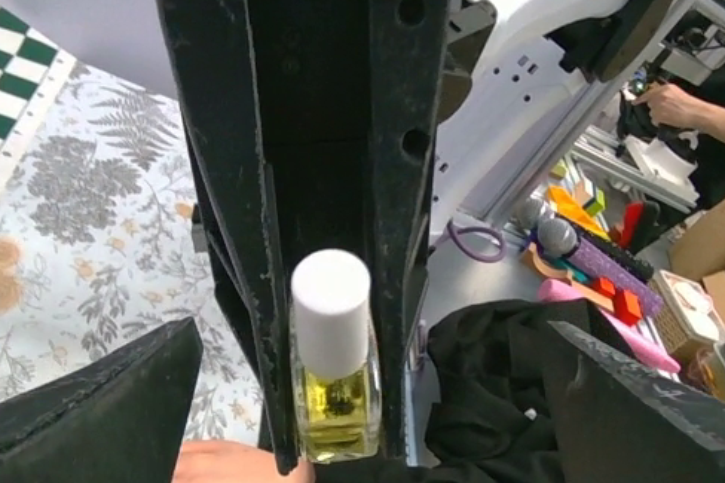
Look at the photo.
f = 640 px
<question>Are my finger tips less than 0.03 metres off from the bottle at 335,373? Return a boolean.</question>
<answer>true</answer>
